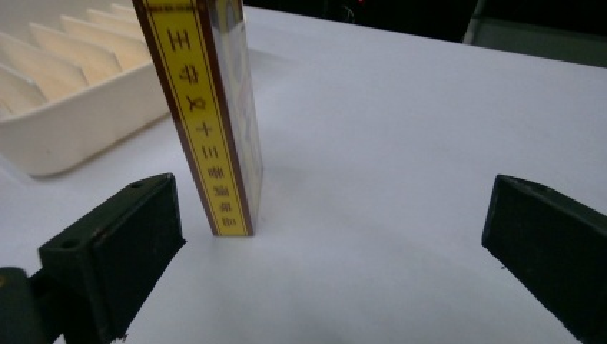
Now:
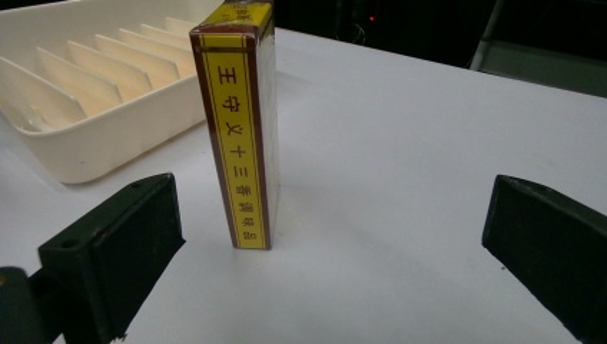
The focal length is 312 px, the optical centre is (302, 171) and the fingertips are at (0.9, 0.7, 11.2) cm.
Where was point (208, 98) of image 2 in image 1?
[161, 67]
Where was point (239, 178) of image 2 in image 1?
[209, 159]
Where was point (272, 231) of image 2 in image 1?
[254, 216]
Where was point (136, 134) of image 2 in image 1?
[107, 119]
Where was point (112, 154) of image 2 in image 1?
[81, 141]
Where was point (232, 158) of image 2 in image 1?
[199, 137]
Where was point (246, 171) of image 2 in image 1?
[216, 151]
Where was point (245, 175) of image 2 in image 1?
[215, 156]
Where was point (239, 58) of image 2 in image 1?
[190, 19]
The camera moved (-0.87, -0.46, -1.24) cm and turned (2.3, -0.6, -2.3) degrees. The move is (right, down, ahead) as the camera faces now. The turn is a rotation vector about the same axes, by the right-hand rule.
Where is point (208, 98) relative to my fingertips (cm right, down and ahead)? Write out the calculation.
Match in image 1: (161, 67)
Lens distortion: small
Corrected for the turn = (161, 67) rotated by (-2.3, 0.6, 2.3) degrees = (171, 76)
Shift in x = 171 − 208 = -37 px
Pixels from centre = 171 − 302 = -131 px
Depth = (focal length × move right − pixels from centre × move ahead) / shift = (312 × (-0.87) − (-131) × (-1.24)) / (-37) = (-271.44 − 162.44) / (-37) = -433.88 / (-37) = 11.7 cm
Right of the camera = (x − centre x) × depth / focal length = (208 − 302) × 11.7 / 312 = -3.5 cm
Down from the camera = (y − centre y) × depth / focal length = (98 − 171) × 11.7 / 312 = -2.7 cm
From the fingertips = (right, down, depth) − fingertips = (-3.5, -2.7, 11.7) − (0.9, 0.7, 11.2) = (-4.4, -3.4, 0.5) cm
Between the fingers? no
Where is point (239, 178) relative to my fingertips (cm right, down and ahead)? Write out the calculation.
Match in image 1: (209, 159)
Lens distortion: small
Corrected for the turn = (209, 159) rotated by (-2.3, 0.6, 2.3) degrees = (213, 168)
Shift in x = 213 − 239 = -26 px
Pixels from centre = 213 − 302 = -89 px
Depth = (focal length × move right − pixels from centre × move ahead) / shift = (312 × (-0.87) − (-89) × (-1.24)) / (-26) = (-271.44 − 110.36) / (-26) = -381.8 / (-26) = 14.7 cm
Right of the camera = (x − centre x) × depth / focal length = (239 − 302) × 14.7 / 312 = -3.0 cm
Down from the camera = (y − centre y) × depth / focal length = (178 − 171) × 14.7 / 312 = 0.3 cm
From the fingertips = (right, down, depth) − fingertips = (-3.0, 0.3, 14.7) − (0.9, 0.7, 11.2) = (-3.9, -0.4, 3.5) cm
Between the fingers? no
